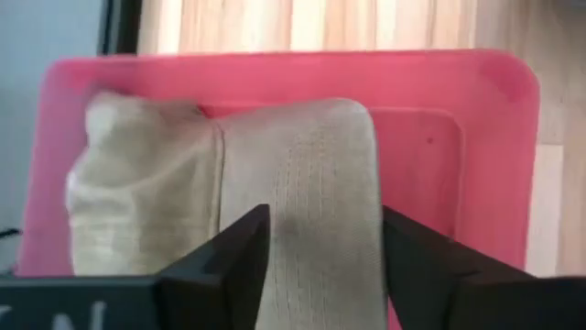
Q1. Quick one: the tan hat relative to the gripper fingertips, in inches, axes x right, y down, z forward?
A1. [-2.7, -0.7, 1.5]

